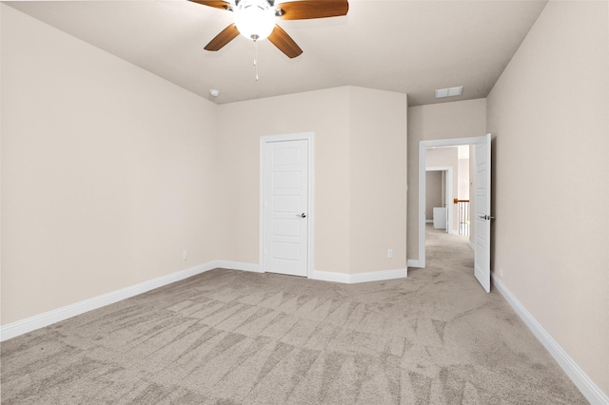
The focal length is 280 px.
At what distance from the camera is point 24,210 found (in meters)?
2.47

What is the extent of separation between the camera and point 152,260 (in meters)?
3.70

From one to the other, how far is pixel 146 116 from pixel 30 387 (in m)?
2.91

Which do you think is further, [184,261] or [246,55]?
[184,261]

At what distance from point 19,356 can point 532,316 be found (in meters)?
4.21

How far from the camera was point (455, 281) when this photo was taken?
13.2 ft

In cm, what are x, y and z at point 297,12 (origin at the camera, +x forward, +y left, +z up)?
(190, 5, 128)

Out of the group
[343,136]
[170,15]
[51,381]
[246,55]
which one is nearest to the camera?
[51,381]

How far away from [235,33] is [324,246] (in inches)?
115

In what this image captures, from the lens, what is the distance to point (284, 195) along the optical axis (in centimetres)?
442

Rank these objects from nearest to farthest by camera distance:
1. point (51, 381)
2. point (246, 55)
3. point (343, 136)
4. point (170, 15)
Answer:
point (51, 381) → point (170, 15) → point (246, 55) → point (343, 136)

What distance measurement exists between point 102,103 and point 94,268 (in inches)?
71.0

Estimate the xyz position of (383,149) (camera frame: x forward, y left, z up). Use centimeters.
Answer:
(417, -116, 78)

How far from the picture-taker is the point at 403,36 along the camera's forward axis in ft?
9.03

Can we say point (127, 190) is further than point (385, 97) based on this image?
No

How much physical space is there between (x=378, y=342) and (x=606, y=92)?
222 cm

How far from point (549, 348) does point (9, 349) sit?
4209mm

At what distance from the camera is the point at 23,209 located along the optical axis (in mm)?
2469

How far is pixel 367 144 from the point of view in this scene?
162 inches

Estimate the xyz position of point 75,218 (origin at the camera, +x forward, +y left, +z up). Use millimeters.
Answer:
(2854, 2317, -159)

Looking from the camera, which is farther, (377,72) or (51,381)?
(377,72)

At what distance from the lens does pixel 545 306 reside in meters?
2.28

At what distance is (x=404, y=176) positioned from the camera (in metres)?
4.26
